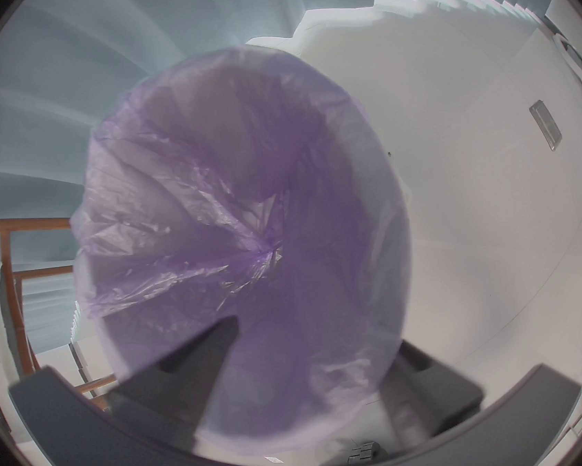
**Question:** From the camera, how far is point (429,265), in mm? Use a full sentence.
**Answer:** The range from the camera to point (429,265) is 242 mm.

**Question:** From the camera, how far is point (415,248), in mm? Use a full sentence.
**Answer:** The range from the camera to point (415,248) is 250 mm.

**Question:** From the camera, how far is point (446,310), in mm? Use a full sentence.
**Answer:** The range from the camera to point (446,310) is 230 mm.

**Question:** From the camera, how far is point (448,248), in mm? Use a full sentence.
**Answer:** The range from the camera to point (448,248) is 232 mm.

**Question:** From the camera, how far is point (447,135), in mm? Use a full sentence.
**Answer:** The range from the camera to point (447,135) is 227 mm.

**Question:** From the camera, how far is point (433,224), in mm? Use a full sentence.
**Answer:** The range from the camera to point (433,224) is 241 mm.

